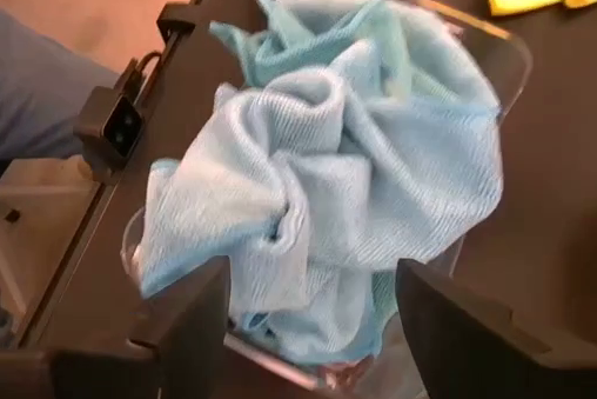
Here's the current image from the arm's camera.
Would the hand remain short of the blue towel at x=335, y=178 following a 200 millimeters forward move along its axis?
no
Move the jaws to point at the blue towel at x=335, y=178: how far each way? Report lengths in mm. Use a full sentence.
Depth aside, aligning with the blue towel at x=335, y=178 needs a move of 13 millimeters right and 7 millimeters up.
